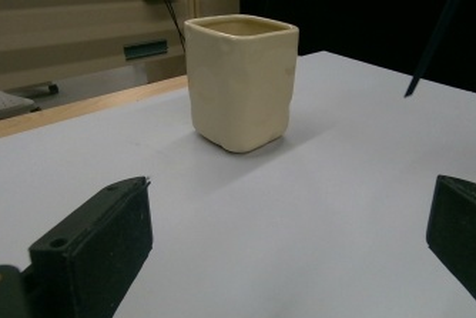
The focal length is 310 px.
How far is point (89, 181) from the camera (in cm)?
25.7
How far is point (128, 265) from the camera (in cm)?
7.9
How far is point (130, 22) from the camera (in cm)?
131.4
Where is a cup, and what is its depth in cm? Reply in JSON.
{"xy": [242, 80], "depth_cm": 24.9}
